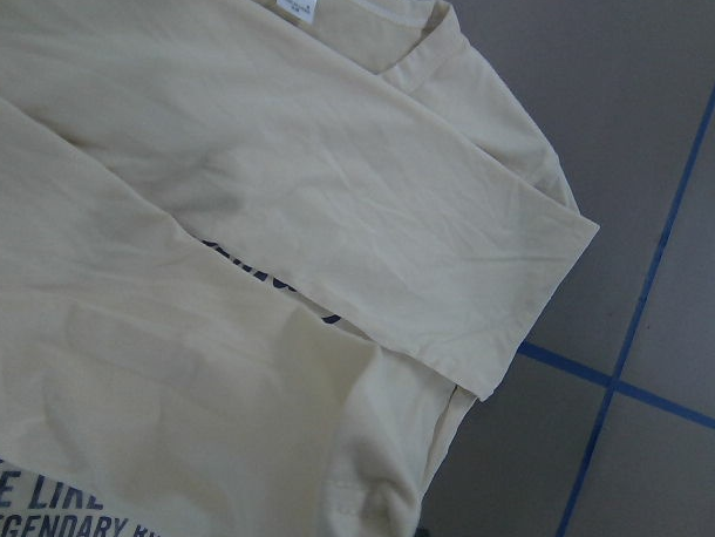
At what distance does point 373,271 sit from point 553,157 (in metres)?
0.16

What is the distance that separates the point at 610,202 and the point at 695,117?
0.418 feet

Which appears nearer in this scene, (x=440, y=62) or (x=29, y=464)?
(x=29, y=464)

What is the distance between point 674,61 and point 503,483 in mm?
361

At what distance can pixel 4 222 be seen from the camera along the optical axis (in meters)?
0.23

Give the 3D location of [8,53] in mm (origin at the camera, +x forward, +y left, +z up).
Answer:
(219, 141, 87)

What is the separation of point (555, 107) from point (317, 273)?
213 millimetres

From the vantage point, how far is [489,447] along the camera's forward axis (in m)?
0.39

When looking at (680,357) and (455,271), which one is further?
(680,357)

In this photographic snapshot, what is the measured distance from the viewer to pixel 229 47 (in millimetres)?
263

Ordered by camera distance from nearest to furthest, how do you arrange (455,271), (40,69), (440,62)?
(40,69) < (440,62) < (455,271)

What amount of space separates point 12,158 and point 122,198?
0.146 feet

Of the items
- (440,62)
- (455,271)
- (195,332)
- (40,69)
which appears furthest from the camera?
(455,271)

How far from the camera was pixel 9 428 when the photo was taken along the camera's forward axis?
0.24 metres

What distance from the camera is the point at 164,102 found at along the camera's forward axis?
250 mm

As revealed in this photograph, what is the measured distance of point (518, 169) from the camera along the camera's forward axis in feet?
1.21

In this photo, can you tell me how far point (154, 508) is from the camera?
256mm

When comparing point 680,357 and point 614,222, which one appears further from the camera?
point 680,357

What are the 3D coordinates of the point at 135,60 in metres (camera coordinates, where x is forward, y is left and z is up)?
(0.243, 0.099, 0.093)

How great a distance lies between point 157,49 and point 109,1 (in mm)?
26

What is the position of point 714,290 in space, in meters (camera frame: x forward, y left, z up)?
(0.513, -0.338, -0.021)

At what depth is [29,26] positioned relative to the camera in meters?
0.22

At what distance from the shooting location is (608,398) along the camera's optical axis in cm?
45.5
